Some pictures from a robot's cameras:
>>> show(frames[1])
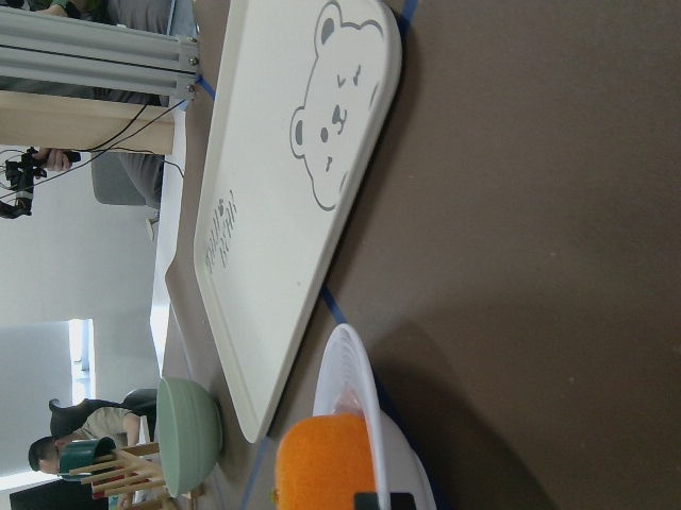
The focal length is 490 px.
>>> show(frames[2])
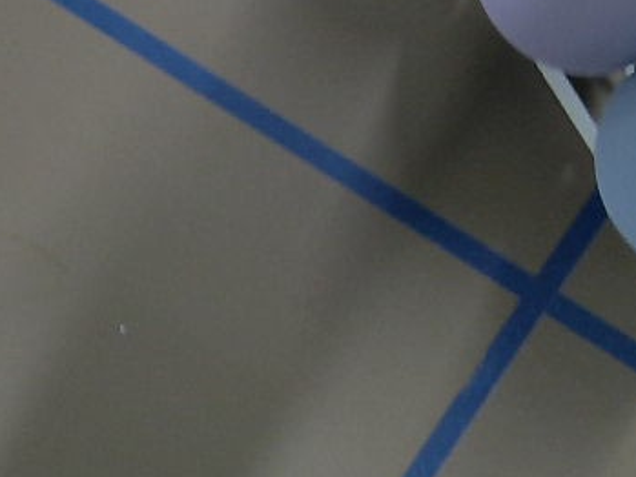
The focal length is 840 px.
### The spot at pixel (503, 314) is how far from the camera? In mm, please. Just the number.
318

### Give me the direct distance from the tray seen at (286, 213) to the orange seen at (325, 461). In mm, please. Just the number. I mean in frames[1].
216

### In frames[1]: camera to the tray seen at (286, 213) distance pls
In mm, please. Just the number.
372

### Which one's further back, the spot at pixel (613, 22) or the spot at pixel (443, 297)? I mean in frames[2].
spot at pixel (443, 297)

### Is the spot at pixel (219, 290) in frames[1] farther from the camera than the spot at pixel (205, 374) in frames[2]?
Yes.

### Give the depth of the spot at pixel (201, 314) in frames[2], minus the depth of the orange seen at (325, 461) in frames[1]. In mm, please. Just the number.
128

